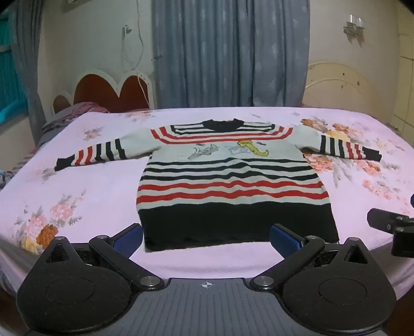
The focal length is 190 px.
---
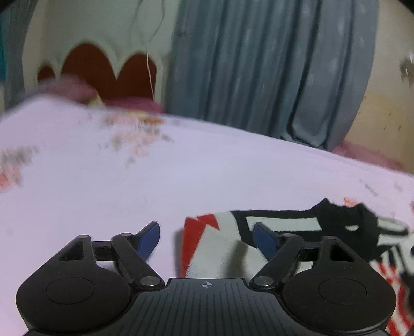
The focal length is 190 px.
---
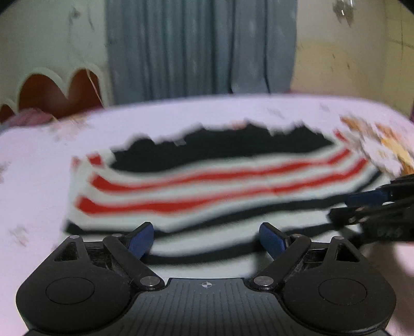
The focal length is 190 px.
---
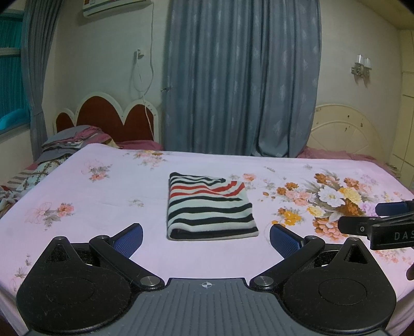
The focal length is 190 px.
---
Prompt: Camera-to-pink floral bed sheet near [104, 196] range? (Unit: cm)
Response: 54.9

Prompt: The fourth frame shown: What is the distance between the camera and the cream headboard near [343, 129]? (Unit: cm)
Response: 184.1

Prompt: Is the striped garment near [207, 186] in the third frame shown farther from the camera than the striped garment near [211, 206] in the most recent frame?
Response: No.

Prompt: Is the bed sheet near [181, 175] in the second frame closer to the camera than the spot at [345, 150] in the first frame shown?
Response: Yes.

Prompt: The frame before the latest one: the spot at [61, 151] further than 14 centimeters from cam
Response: Yes.

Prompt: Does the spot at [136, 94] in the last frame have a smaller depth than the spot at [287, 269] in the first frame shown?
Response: No.

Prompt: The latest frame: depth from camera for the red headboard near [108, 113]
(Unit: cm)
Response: 178.7

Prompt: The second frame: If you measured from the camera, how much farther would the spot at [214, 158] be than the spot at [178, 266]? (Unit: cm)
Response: 15.5

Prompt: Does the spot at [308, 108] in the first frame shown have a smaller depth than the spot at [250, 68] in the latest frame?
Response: Yes.

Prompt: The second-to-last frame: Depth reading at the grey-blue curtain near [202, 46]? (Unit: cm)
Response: 122.2

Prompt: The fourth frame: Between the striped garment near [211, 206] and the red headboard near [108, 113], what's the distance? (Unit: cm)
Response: 183.4

